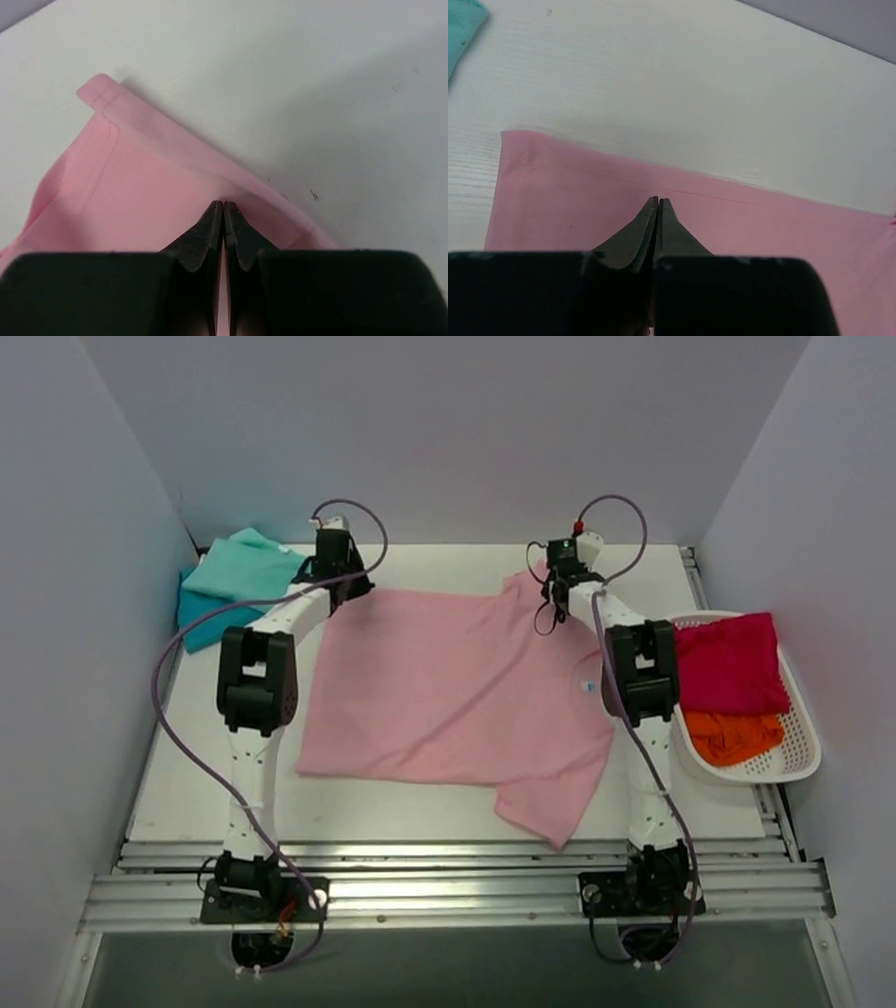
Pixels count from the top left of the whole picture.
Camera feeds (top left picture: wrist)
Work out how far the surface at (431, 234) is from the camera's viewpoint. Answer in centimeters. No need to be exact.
Its depth is about 13 centimeters.
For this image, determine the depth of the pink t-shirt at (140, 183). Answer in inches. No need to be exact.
It's 6 inches away.
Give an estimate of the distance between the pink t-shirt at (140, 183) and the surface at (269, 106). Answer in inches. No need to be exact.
Approximately 3 inches.
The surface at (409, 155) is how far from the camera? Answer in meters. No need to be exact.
Roughly 0.14 meters.
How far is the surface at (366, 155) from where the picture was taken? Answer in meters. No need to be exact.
It's 0.14 meters away.
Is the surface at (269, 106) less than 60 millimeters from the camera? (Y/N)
N
